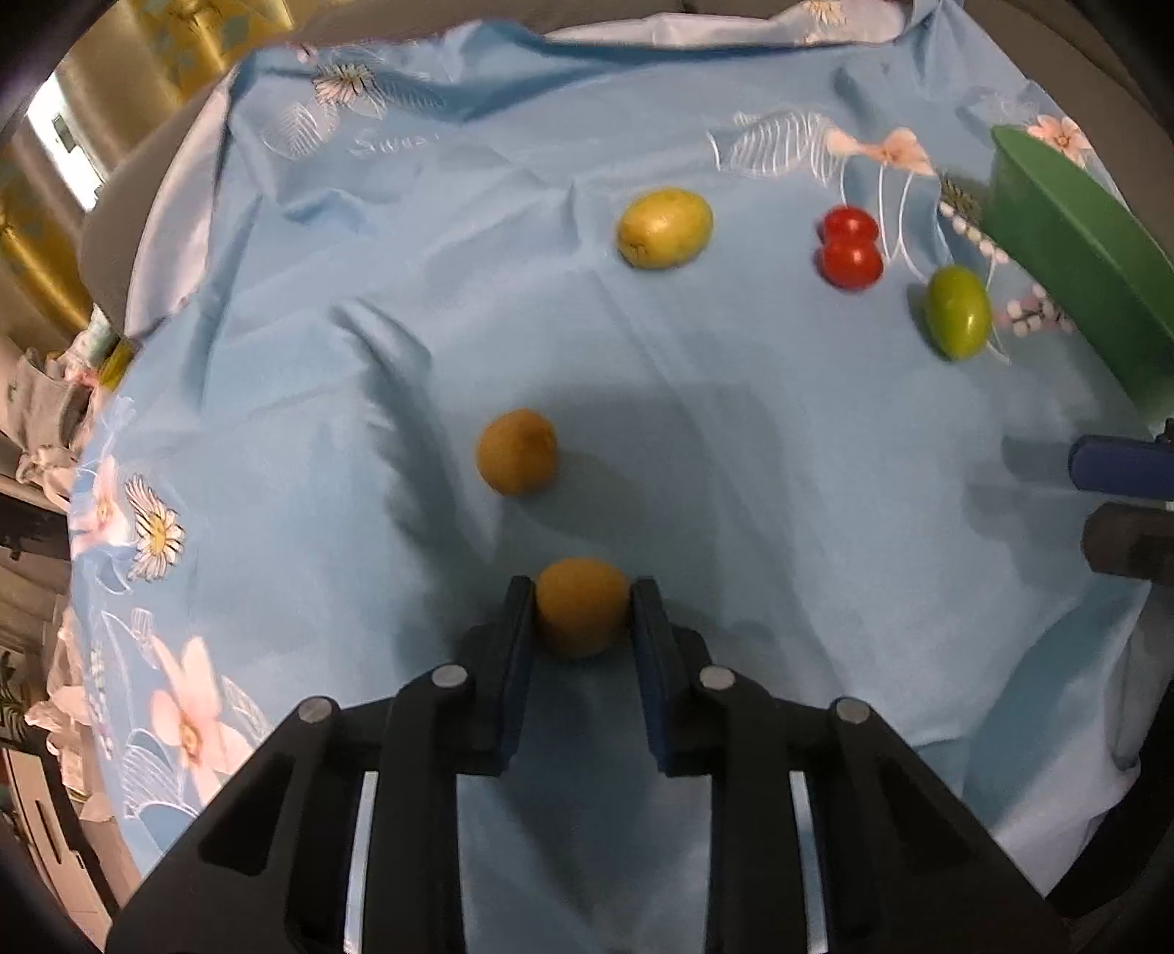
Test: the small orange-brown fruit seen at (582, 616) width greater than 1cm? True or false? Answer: true
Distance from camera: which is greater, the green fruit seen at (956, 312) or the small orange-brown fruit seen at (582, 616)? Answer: green fruit
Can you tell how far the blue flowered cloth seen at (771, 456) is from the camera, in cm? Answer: 14.0
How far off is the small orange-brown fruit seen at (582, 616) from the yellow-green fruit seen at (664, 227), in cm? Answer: 15.0
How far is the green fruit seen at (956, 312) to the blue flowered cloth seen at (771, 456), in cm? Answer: 10.6
